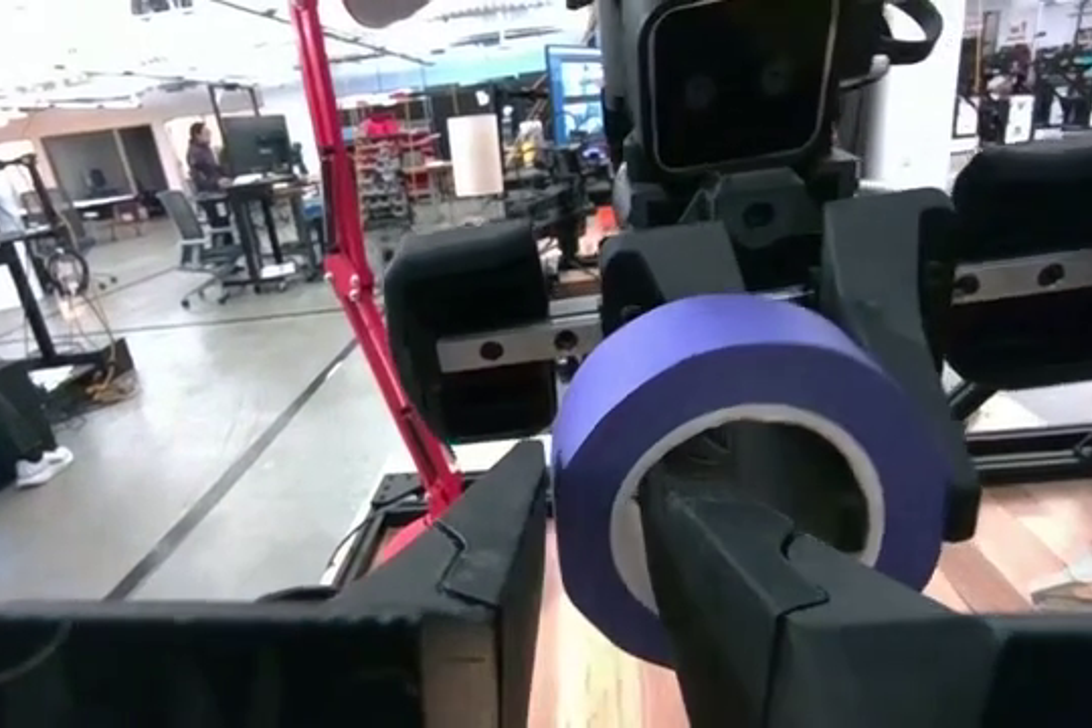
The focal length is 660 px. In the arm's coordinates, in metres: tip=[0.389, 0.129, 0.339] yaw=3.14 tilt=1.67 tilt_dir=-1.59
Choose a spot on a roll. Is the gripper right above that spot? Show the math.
Roll: pixel (753, 385)
Where the gripper would land: (594, 483)
Offset right in the picture ≈ 0.024 m
Offset up in the picture ≈ -0.012 m (measured in the arm's xy plane; from this camera angle, the point appears above the landing spot)
Picture right, in the arm's axes = (cos(yaw), sin(yaw)) = (cos(3.14), sin(3.14)) = (-1.000, 0.002)
Picture up, in the arm's axes = (-sin(yaw), cos(yaw)) = (-0.002, -1.000)
Move = offset right × picture right + offset up × picture up = 0.024 × (-1.000, 0.002) + (-0.012) × (-0.002, -1.000) = (-0.024, 0.012) m
Goal = tip + move = (0.389, 0.129) + (-0.024, 0.012) = (0.365, 0.141) m
Length of the move = √((-0.024)² + 0.012²) = 0.027 m
Lined up (within 0.02 m)? 0.027 ≥ 0.02, so no
